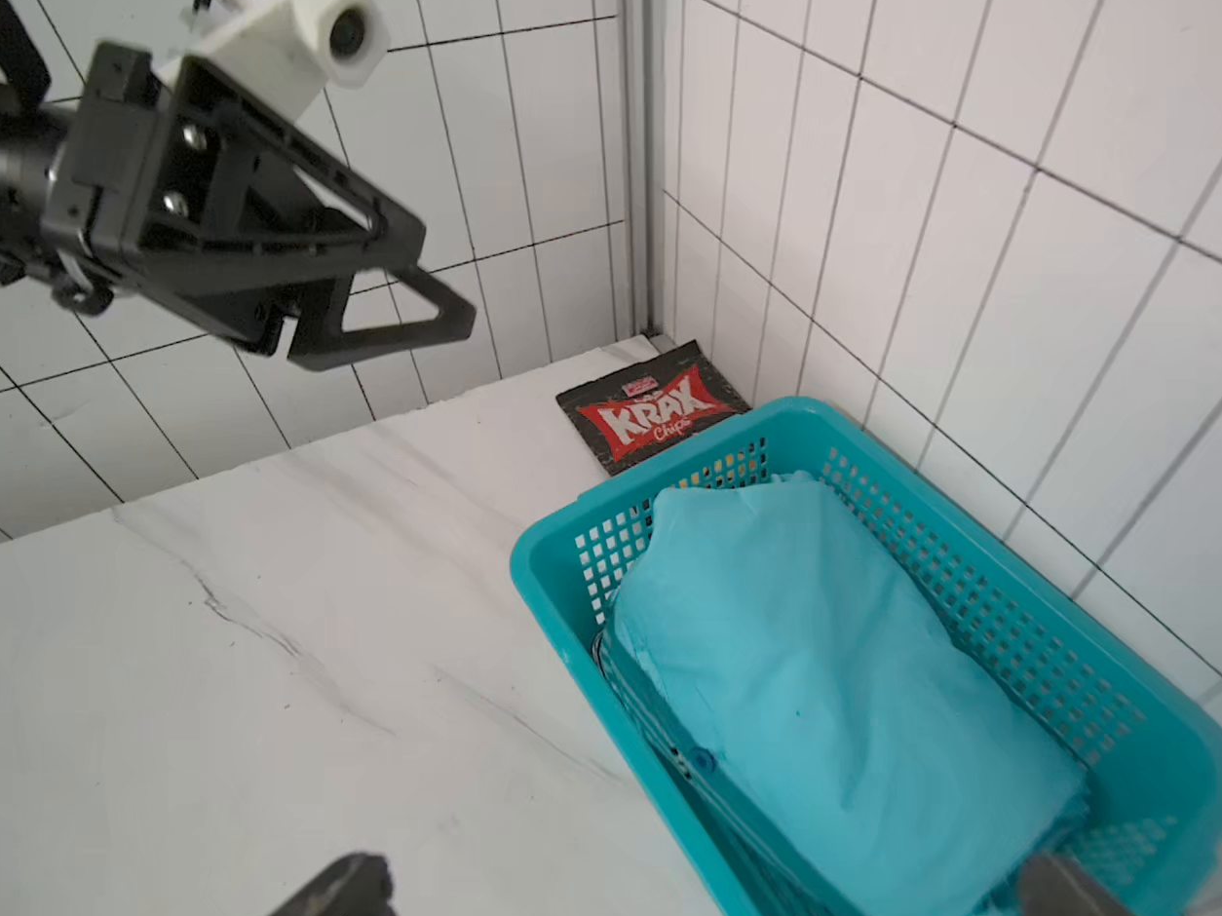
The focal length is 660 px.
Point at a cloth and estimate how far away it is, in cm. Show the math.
Pixel: (772, 619)
Edges: (732, 782), (929, 605)
Size in the image = sqrt((929 - 732)**2 + (782 - 605)**2) = 265 px
True size ~ 15.6 cm
Distance from the camera = focal length * true size / size in the image = 660 * 15.6 / 265 = 38.9 cm
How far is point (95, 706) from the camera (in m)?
0.445
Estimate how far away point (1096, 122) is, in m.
0.307
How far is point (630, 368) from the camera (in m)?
0.695
